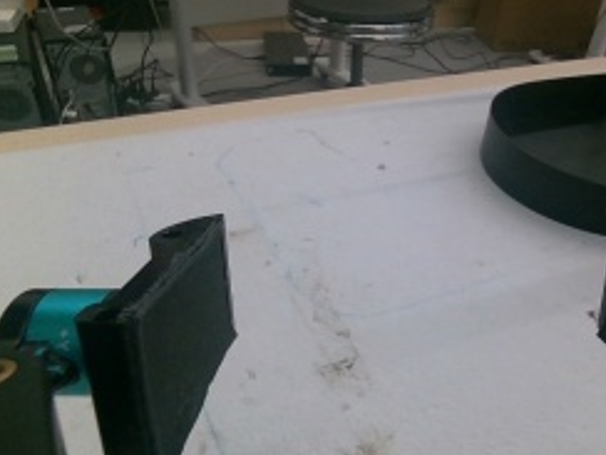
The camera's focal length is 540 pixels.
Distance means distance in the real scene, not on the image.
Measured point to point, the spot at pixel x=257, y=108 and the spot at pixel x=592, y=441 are 31.5 cm apart.
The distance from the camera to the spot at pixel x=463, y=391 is 20.1 cm.
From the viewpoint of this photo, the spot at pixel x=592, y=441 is 18.1 cm away.
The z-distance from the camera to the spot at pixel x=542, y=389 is 20.1 cm.
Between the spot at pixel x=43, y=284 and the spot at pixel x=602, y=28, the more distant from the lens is the spot at pixel x=602, y=28.
